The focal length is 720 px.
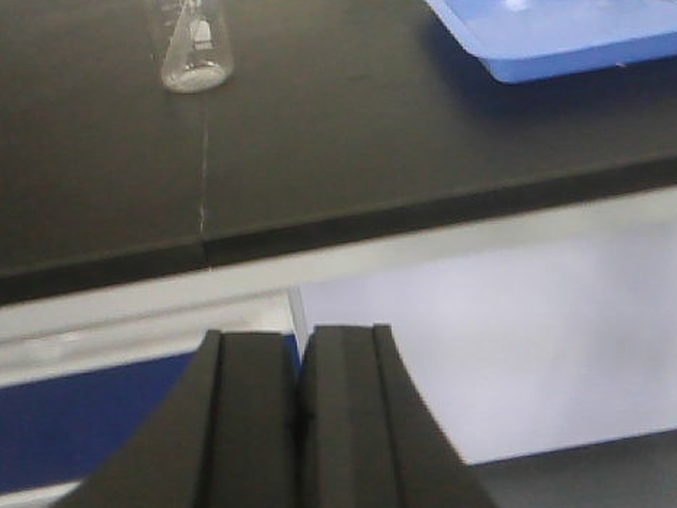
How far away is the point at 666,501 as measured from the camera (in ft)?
3.576

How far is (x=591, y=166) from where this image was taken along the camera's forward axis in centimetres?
44.0

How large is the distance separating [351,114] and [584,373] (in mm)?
695

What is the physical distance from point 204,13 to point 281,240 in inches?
10.25

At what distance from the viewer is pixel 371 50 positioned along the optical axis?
2.086 feet

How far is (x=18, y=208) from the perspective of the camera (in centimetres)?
48.3

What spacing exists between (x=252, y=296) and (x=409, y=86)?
0.212 metres

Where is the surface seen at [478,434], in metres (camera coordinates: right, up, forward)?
(0.210, -0.269, 1.118)

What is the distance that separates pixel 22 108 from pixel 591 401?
0.887 metres

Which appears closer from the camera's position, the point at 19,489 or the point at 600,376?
the point at 19,489

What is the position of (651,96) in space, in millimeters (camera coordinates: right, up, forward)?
(216, 109, 502)

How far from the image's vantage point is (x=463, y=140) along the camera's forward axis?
48.3cm

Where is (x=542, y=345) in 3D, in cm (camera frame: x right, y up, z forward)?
(28.5, -12.7, 103.6)

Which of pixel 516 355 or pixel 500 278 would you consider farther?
pixel 516 355

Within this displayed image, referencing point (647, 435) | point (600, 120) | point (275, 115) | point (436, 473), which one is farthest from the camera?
point (647, 435)

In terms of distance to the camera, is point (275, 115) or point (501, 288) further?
point (501, 288)

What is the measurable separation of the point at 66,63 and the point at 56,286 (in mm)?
370

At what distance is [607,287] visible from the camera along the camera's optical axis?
99.1cm

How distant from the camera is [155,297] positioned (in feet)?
1.499

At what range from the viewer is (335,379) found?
0.106 metres

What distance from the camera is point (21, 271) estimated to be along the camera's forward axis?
427 mm

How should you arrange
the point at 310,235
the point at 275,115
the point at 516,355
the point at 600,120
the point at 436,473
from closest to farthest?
the point at 436,473
the point at 310,235
the point at 600,120
the point at 275,115
the point at 516,355

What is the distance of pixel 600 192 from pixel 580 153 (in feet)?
0.089
